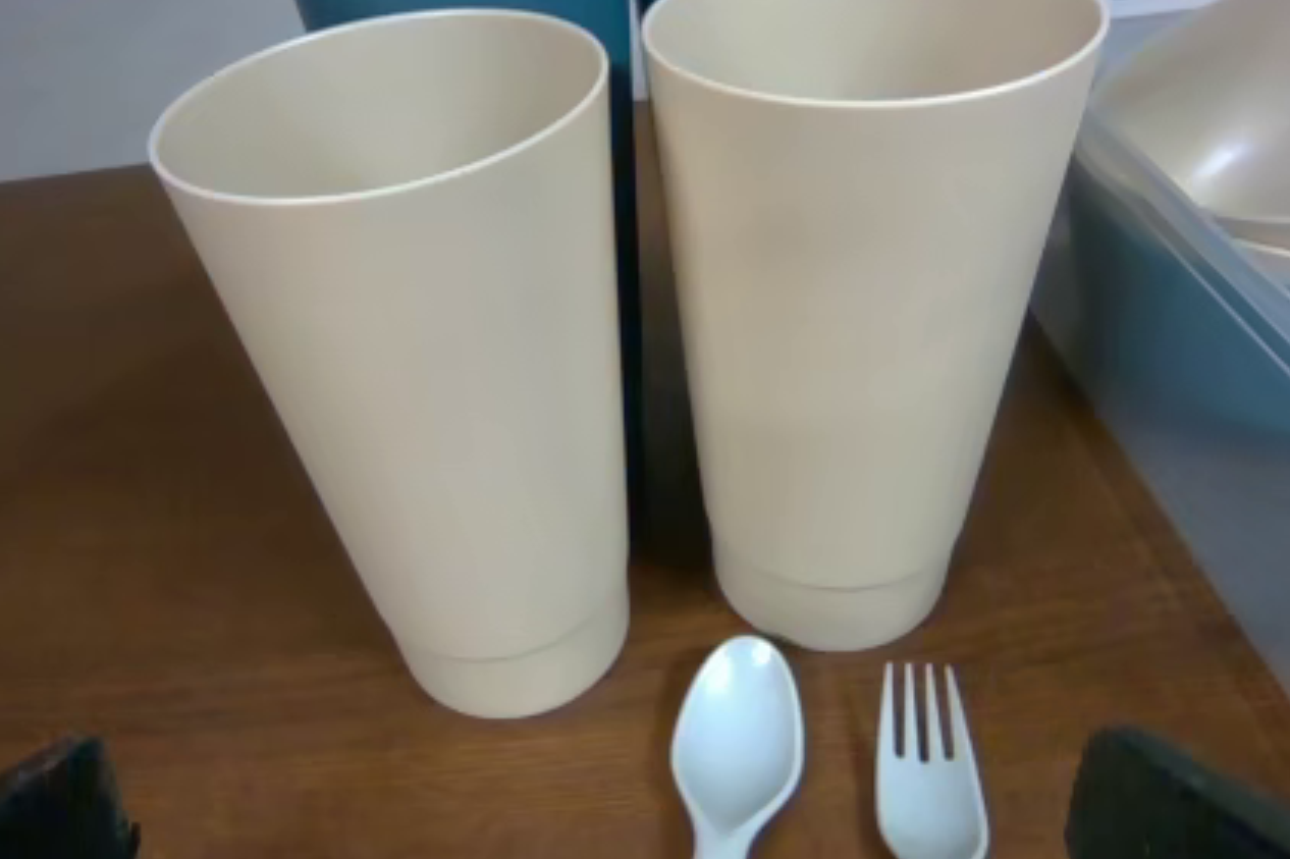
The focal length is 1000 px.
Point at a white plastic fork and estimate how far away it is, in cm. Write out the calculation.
Location: (927, 784)
Opposite edges: (881, 822), (985, 822)
Span in pixels = 985 - 881 = 104 px
Physical span ≈ 2.4 cm
Depth = focal length · physical span / span in pixels = 1000 · 2.4 / 104 = 23.1 cm
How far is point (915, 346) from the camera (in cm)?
20.6
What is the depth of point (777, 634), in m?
0.286
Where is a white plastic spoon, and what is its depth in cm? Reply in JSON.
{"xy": [738, 735], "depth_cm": 25.8}
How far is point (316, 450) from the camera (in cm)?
21.1
